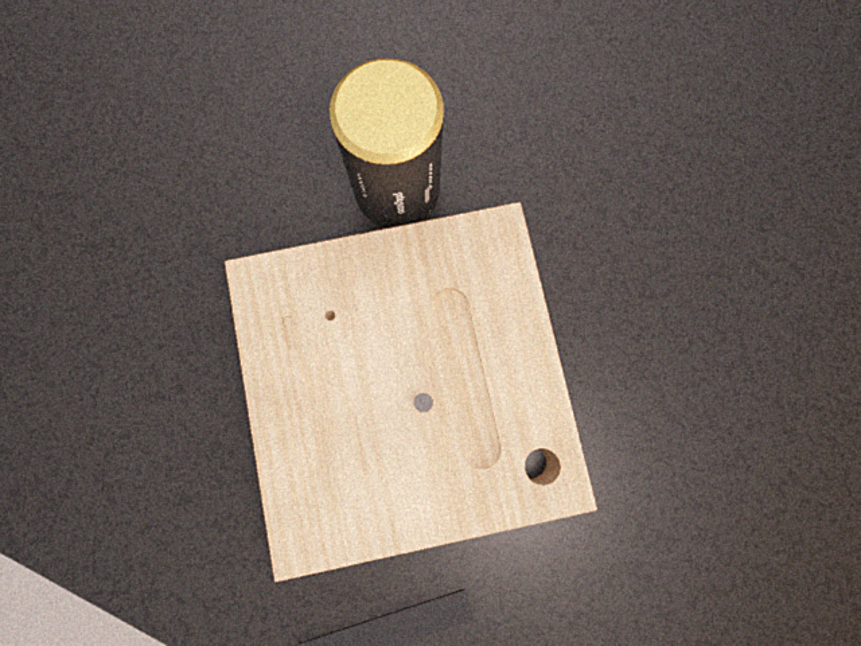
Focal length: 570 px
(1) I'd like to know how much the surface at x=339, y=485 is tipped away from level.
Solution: approximately 0°
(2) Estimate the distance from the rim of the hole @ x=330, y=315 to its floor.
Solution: approximately 13 mm
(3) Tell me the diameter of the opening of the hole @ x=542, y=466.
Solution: approximately 24 mm
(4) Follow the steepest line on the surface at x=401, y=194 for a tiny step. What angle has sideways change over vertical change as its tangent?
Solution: approximately 0°
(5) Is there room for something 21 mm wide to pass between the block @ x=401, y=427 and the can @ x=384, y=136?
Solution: no
